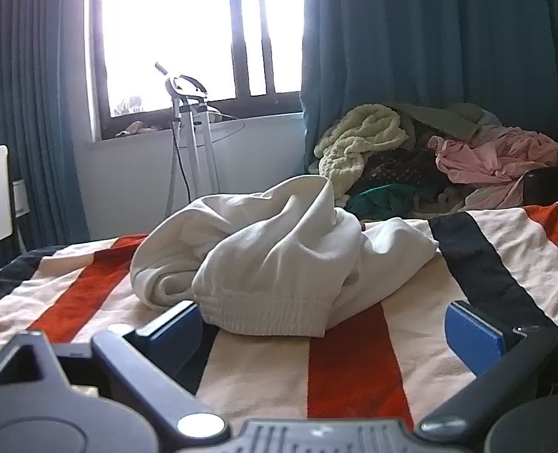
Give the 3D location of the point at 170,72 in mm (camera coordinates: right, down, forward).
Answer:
(-452, -615, 1575)

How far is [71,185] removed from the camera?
1950mm

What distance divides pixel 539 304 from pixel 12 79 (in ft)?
7.711

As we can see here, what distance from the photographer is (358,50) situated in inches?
64.90

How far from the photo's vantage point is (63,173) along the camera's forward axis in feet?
6.240

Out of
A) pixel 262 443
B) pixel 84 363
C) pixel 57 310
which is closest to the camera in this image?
pixel 262 443

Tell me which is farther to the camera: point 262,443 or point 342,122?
point 342,122

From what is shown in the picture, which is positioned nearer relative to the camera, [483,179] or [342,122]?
[483,179]

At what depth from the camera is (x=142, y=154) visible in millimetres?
1939

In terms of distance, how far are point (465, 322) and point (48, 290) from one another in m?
0.692

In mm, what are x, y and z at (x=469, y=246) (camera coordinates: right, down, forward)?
(299, 33, 609)

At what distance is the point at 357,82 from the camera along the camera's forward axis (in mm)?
1681

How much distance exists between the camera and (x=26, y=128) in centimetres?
182.4

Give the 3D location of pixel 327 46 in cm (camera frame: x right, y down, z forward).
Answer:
(19.3, -76.3, 164.1)

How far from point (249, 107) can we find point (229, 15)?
0.493 meters

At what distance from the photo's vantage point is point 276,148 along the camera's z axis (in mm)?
1861

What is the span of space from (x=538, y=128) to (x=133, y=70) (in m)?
2.070

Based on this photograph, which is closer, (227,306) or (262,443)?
(262,443)

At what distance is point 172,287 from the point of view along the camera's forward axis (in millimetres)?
542

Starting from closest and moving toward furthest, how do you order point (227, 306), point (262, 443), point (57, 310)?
1. point (262, 443)
2. point (227, 306)
3. point (57, 310)

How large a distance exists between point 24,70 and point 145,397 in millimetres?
2293

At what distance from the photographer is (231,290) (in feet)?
1.542

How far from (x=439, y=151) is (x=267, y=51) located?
1.002 metres
